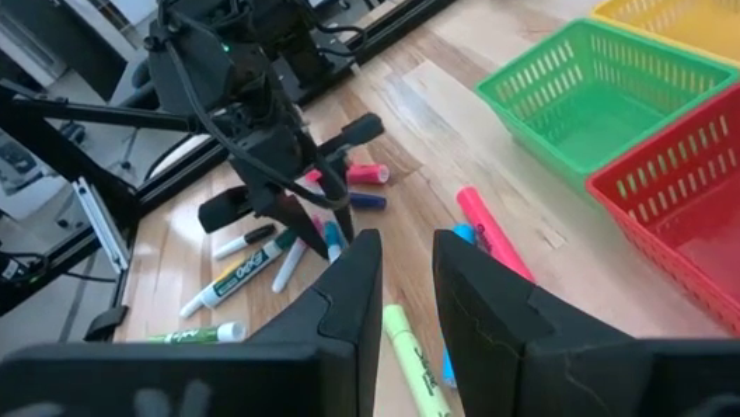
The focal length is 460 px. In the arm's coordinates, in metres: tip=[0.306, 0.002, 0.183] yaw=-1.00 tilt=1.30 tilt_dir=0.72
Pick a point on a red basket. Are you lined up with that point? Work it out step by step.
Red basket: pixel (702, 193)
Where the gripper would land if it went straight down: below the picture
Error right in the picture ≈ 0.131 m
Error up in the picture ≈ 0.141 m
Picture right, in the arm's axes = (cos(yaw), sin(yaw)) = (cos(-1.00), sin(-1.00)) = (0.540, -0.841)
Picture up, in the arm's axes = (-sin(yaw), cos(yaw)) = (0.841, 0.540)
Move = error right × picture right + error up × picture up = 0.131 × (0.540, -0.841) + 0.141 × (0.841, 0.540) = (0.189, -0.034) m
Target = tip + move = (0.306, 0.002) + (0.189, -0.034) = (0.495, -0.032) m
Distance to move = √(0.189² + (-0.034)²) = 0.192 m
Lined up (within 0.02 m)? 0.192 ≥ 0.02, so no
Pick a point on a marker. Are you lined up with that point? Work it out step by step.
Marker: pixel (244, 270)
Where the gripper would land if it went straight down: below the picture
Error right in the picture ≈ -0.247 m
Error up in the picture ≈ 0.222 m
Picture right, in the arm's axes = (cos(yaw), sin(yaw)) = (cos(-1.00), sin(-1.00)) = (0.540, -0.841)
Picture up, in the arm's axes = (-sin(yaw), cos(yaw)) = (0.841, 0.540)
Move = error right × picture right + error up × picture up = -0.247 × (0.540, -0.841) + 0.222 × (0.841, 0.540) = (0.053, 0.328) m
Target = tip + move = (0.306, 0.002) + (0.053, 0.328) = (0.359, 0.330) m
Distance to move = √(0.053² + 0.328²) = 0.332 m
Lined up (within 0.02 m)? 0.332 ≥ 0.02, so no
